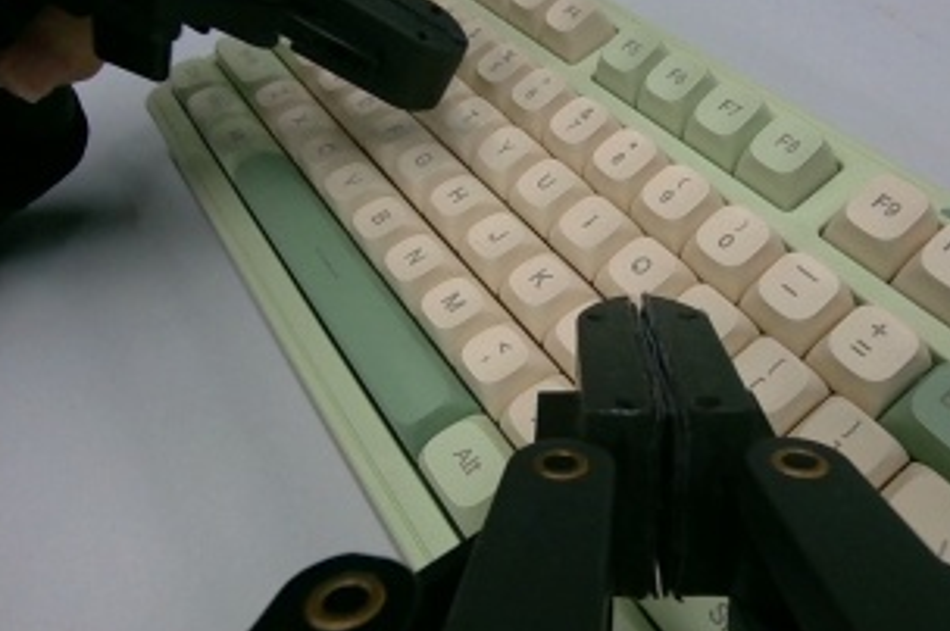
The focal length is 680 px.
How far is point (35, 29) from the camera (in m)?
0.17
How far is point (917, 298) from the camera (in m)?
0.14
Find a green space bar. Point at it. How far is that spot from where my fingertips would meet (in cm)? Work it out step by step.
Where the fingertips would meet: pixel (630, 348), depth ≈ 11.2 cm
Green space bar: pixel (423, 398), depth ≈ 14.7 cm
Ahead = object depth - fingertip depth = 14.7 - 11.2 = 3.5 cm
Right of the fingertips ≈ -4.2 cm
Down from the fingertips ≈ 1.3 cm
Total distance = √(ahead² + right² + down²) = √(3.5² + (-4.2)² + 1.3²) = 5.6 cm
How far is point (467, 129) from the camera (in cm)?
19.3
